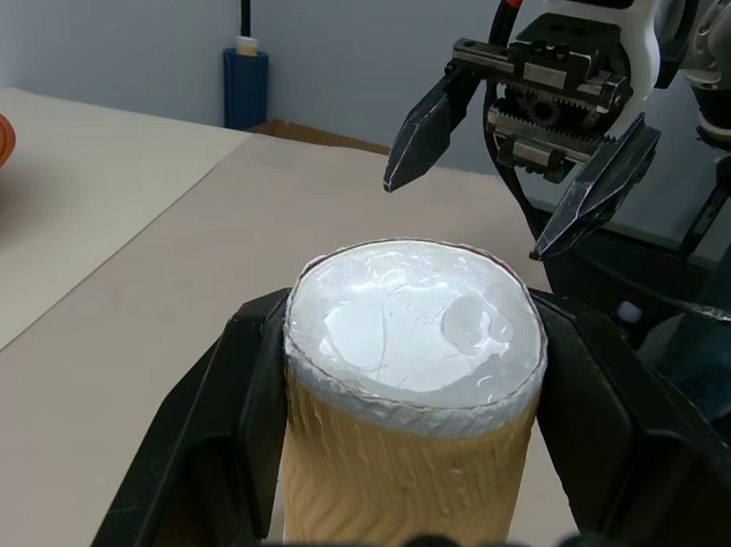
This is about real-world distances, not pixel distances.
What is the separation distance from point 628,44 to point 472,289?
154 mm

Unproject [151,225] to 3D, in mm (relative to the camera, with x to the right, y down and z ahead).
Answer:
(-194, -43, 410)

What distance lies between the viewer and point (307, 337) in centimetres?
7.9

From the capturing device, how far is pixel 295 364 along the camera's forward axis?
0.078 metres

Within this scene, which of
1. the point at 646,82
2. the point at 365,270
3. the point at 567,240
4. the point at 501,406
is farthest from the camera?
the point at 646,82

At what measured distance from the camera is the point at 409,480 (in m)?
0.074

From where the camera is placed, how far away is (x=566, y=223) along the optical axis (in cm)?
13.8

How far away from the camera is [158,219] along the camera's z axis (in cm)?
42.0

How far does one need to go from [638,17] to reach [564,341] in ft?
0.522

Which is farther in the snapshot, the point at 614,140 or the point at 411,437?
the point at 614,140

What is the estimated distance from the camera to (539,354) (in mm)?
77

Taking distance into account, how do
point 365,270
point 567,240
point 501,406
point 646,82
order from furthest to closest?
1. point 646,82
2. point 567,240
3. point 365,270
4. point 501,406

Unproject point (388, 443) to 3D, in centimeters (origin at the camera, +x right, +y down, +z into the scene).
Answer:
(0.4, 2.7, 7.1)

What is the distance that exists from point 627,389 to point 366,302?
0.043 meters

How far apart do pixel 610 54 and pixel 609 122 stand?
0.025 m

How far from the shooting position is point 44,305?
0.305m

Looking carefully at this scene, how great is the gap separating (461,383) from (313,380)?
24 millimetres

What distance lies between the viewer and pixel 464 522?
80 mm

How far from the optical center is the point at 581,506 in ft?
0.224

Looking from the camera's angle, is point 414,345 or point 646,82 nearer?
point 414,345

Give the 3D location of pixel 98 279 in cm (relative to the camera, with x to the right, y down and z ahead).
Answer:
(-19.9, 0.5, 33.6)
